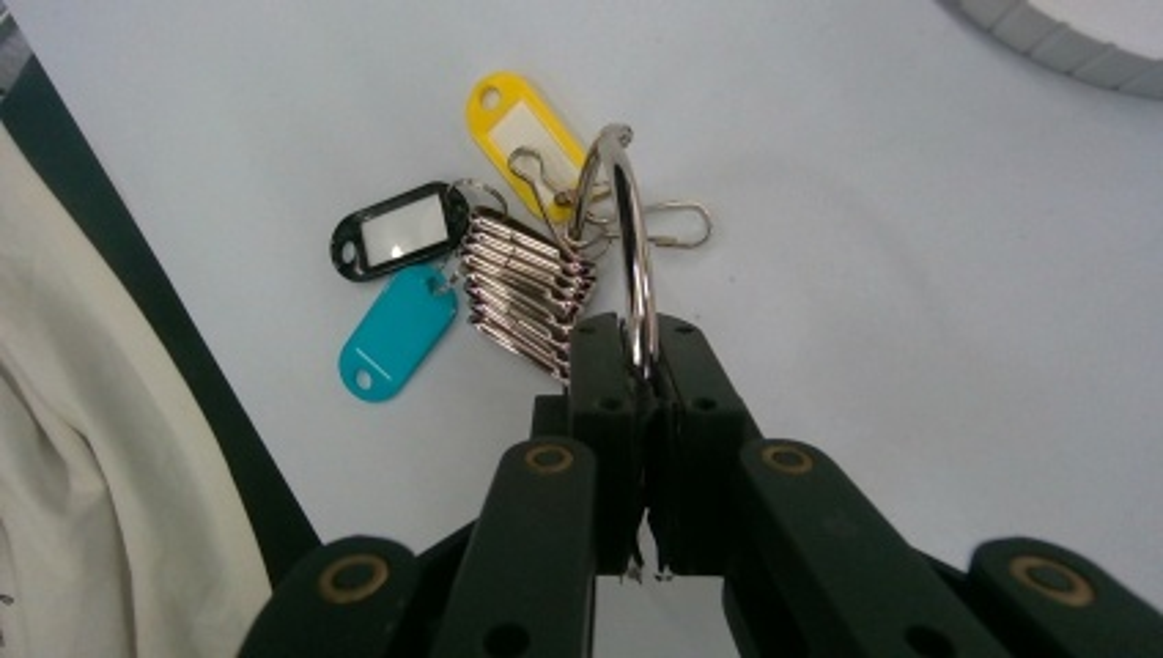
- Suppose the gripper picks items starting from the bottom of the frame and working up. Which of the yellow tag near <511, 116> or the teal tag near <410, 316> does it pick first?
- the teal tag
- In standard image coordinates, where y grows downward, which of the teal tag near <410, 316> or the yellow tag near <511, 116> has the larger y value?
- the teal tag
